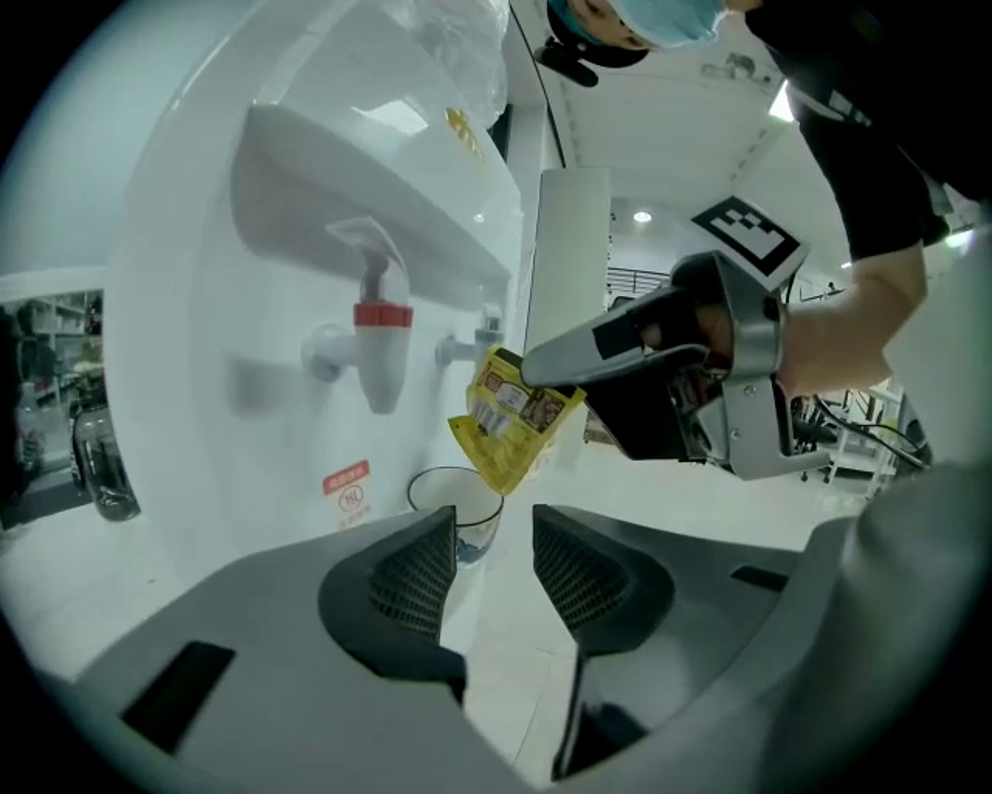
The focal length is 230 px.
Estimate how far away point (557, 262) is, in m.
1.282
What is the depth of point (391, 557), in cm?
6.1
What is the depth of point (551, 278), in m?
1.308
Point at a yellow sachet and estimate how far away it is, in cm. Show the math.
Location: (507, 419)
Opposite edges: (468, 388), (546, 447)
Size in the image = sqrt((546 - 468)**2 + (447 - 388)**2) = 98 px
Real size ~ 6.5 cm
Depth = focal length * real size / size in the image = 230 * 6.5 / 98 = 15.3 cm
